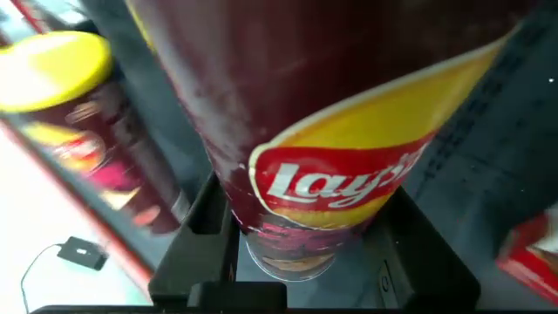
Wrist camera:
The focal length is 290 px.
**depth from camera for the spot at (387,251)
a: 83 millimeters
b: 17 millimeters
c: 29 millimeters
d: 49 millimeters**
a: 83 millimeters

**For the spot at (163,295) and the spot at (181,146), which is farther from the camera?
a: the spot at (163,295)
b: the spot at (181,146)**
b: the spot at (181,146)

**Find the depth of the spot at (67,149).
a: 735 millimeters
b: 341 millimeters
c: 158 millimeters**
c: 158 millimeters

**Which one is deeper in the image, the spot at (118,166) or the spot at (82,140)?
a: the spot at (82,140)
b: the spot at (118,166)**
b: the spot at (118,166)

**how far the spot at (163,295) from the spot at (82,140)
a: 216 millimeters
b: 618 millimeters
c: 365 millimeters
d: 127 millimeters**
d: 127 millimeters

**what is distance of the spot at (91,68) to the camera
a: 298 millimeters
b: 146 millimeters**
b: 146 millimeters

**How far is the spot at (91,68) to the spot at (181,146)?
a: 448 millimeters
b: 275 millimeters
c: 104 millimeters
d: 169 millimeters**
b: 275 millimeters

